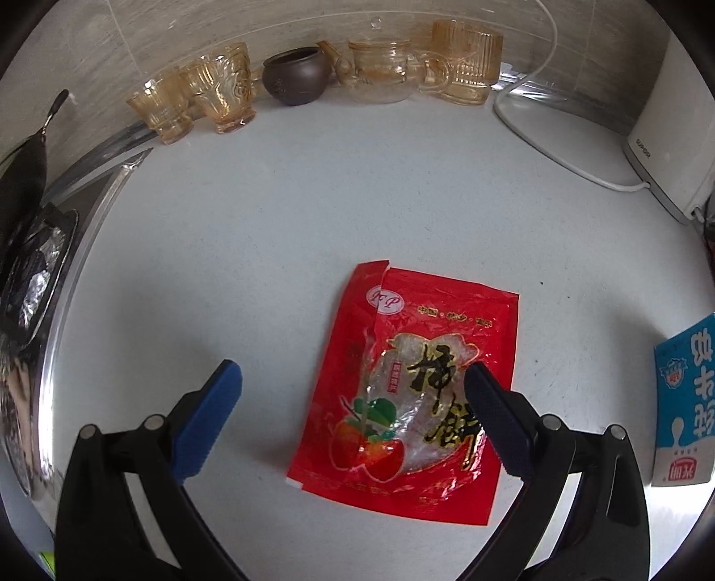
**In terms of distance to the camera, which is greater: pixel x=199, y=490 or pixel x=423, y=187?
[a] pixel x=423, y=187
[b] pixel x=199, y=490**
a

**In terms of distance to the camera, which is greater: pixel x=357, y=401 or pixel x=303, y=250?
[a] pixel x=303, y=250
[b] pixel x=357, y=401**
a

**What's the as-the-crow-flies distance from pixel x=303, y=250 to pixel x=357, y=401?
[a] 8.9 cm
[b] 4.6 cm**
a

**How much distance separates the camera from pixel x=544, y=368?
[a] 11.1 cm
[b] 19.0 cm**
a

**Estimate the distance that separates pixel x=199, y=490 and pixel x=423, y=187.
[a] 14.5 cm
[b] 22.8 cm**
b

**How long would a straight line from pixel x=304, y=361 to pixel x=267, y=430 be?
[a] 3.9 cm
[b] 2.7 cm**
a

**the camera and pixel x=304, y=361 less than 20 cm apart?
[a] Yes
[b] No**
a

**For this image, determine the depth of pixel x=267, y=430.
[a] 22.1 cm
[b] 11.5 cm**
b

